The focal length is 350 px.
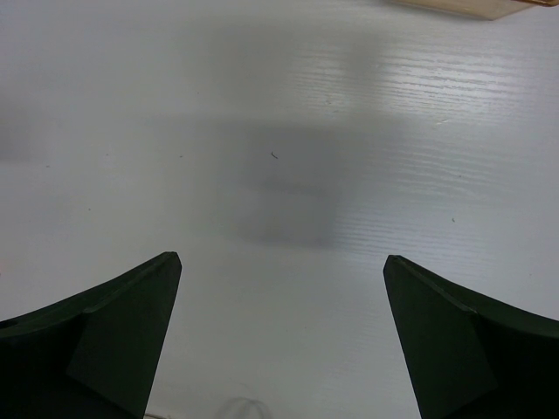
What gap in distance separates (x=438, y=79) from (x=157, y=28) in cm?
19.1

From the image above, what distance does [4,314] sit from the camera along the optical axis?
1.241ft

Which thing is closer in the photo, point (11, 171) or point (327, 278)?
point (327, 278)

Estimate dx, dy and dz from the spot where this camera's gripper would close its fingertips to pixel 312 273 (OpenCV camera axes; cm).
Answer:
(2.4, 2.8, 13.3)

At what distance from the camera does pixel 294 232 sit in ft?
0.891

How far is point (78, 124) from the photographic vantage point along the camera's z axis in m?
0.275

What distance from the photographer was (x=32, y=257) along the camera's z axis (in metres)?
0.339

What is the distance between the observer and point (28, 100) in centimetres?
27.7

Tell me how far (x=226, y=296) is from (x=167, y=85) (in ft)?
0.592

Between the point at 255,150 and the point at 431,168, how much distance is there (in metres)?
0.125

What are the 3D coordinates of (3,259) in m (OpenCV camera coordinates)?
(-0.290, 0.047, 0.348)

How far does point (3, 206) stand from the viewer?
0.322 meters

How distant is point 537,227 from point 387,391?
0.622ft

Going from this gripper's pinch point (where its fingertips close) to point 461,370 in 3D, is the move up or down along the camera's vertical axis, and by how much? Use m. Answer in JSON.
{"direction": "down", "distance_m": 0.018}

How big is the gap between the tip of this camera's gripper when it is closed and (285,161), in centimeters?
11.9

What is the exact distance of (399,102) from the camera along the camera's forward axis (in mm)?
223

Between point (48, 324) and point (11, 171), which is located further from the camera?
point (11, 171)

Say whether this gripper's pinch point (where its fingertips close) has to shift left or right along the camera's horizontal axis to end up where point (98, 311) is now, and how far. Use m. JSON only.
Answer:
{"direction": "left", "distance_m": 0.044}

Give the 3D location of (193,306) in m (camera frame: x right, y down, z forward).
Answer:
(-0.086, 0.087, 0.319)

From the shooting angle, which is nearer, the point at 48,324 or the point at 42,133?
the point at 48,324

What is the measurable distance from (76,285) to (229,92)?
0.823 feet

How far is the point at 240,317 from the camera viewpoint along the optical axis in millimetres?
313

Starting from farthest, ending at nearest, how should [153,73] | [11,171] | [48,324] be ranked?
[11,171], [153,73], [48,324]

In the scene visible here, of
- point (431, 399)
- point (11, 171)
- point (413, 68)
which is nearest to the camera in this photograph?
point (431, 399)

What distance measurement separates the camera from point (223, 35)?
229 millimetres

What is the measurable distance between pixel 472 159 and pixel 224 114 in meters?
0.173

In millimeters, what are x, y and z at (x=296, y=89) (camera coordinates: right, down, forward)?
(7, -84, 233)
